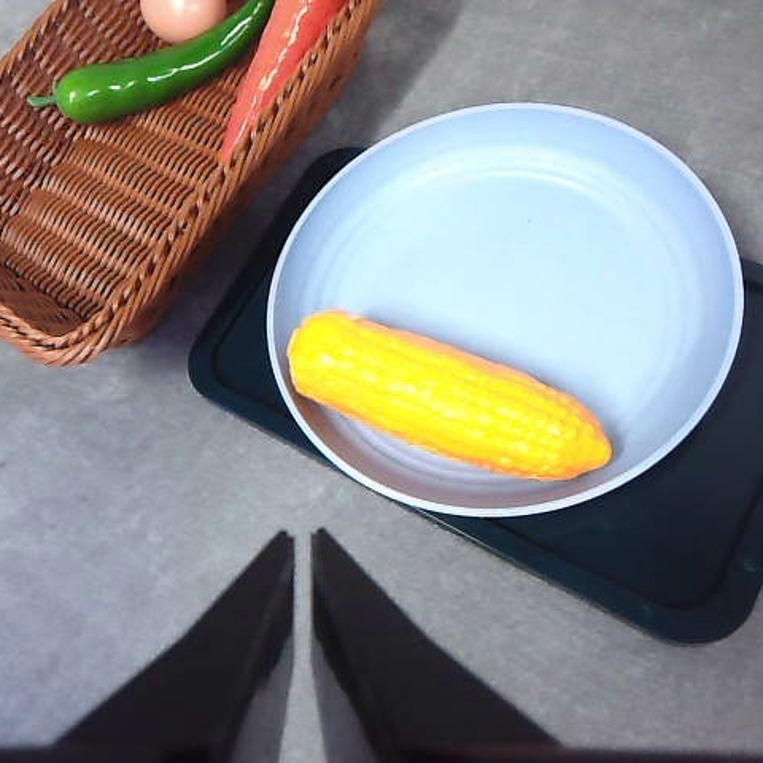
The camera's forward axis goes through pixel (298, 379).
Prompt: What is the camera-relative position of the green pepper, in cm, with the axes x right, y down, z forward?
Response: (-11.8, -16.3, 41.2)

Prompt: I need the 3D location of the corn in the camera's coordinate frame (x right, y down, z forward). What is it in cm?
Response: (6.4, 1.0, 27.8)

